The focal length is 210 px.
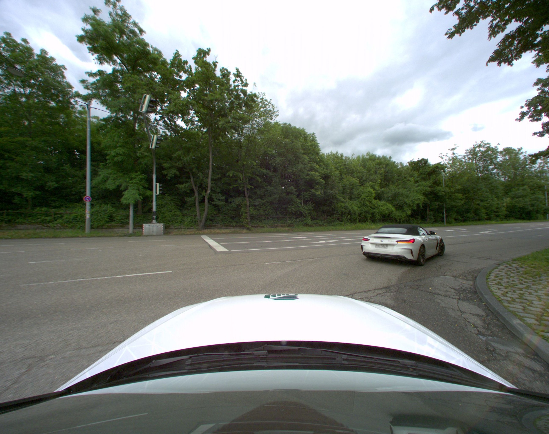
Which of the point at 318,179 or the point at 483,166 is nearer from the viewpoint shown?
the point at 318,179

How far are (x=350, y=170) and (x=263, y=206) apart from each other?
1872 centimetres

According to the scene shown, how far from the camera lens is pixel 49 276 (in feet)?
17.4

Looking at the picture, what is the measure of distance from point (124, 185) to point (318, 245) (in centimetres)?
1686

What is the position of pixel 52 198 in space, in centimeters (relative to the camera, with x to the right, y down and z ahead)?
(-1957, -144, 1778)

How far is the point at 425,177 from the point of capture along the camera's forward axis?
31.1 m

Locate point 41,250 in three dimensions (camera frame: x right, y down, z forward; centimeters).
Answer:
(-1114, 159, 966)

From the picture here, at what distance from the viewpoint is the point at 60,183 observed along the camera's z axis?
17.2 m

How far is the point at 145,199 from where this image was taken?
69.2ft

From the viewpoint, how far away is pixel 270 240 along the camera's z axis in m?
13.9

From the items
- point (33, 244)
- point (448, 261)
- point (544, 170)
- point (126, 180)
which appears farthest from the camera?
point (544, 170)

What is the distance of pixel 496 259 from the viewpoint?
7.39m

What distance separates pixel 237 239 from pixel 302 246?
5508 millimetres

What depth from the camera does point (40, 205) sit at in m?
17.3

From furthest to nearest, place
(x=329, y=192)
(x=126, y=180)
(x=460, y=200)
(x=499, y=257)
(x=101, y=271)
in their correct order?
(x=460, y=200) → (x=329, y=192) → (x=126, y=180) → (x=499, y=257) → (x=101, y=271)

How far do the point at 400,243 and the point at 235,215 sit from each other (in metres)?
17.2

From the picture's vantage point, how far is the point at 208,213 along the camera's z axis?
20.4 meters

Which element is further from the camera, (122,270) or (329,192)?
(329,192)

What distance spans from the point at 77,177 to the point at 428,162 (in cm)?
4253

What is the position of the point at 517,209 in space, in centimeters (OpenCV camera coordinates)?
(5053, -140, 4332)

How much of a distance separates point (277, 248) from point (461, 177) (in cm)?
4345

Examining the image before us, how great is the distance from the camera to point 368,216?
28.5m

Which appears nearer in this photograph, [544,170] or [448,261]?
[448,261]
